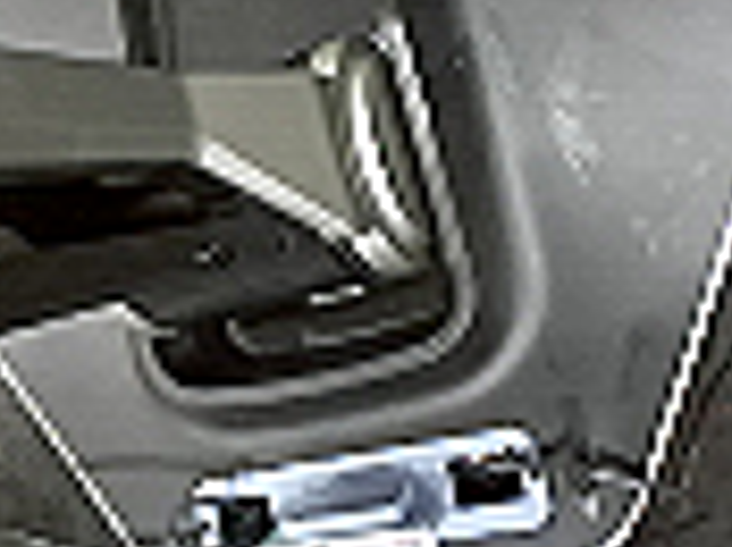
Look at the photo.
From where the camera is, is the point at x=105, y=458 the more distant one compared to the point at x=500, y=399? Yes
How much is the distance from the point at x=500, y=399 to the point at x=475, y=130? Approx. 14.9 centimeters
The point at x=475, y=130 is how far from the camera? Approx. 40.0 centimeters
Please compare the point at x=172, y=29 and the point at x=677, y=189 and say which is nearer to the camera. The point at x=677, y=189
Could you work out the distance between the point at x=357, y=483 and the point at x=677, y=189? Approx. 24.5 centimeters
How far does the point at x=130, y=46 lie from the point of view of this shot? Approx. 50.1 centimeters
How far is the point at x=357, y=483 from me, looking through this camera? Approx. 43.8 centimeters
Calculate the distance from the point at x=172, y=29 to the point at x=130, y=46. Approx. 3.4 centimeters
